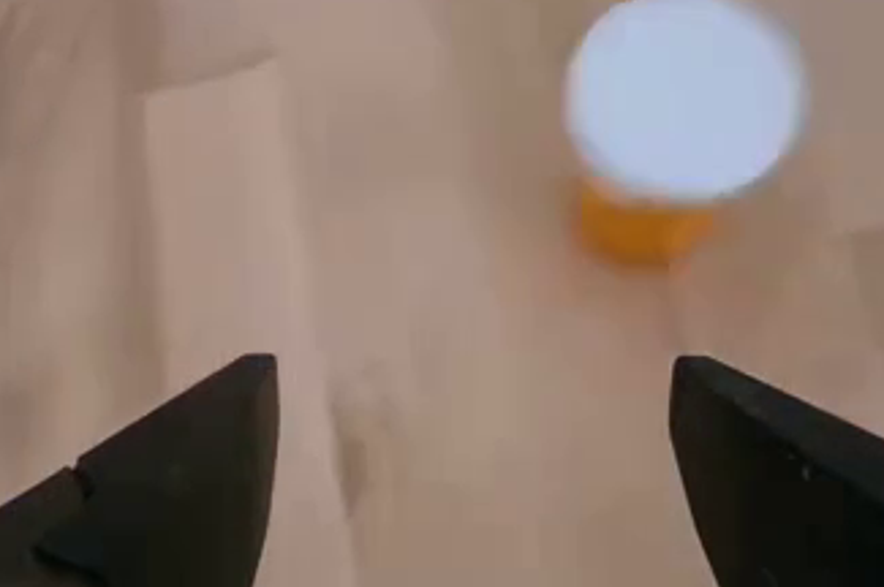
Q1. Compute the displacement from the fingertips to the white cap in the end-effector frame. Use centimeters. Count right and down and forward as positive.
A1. [4.6, -2.3, 7.8]

